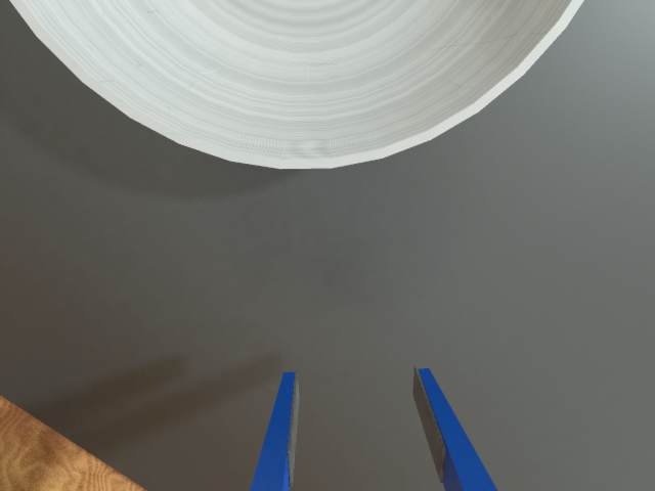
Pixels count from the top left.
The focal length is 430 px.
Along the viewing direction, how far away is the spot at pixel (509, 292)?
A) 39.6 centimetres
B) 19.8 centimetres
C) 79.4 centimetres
B) 19.8 centimetres
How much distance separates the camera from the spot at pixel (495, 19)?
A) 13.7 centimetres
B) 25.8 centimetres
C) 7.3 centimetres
A) 13.7 centimetres
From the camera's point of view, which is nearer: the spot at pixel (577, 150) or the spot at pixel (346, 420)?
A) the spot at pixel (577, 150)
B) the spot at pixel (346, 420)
A) the spot at pixel (577, 150)
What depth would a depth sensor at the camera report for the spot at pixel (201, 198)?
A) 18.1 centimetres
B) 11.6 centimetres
A) 18.1 centimetres
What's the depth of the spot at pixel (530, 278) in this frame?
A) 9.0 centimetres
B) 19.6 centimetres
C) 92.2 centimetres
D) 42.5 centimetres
B) 19.6 centimetres
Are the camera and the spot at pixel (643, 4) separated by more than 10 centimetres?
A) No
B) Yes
B) Yes
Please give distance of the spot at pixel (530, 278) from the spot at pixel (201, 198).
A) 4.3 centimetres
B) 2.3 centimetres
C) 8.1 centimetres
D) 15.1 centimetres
D) 15.1 centimetres
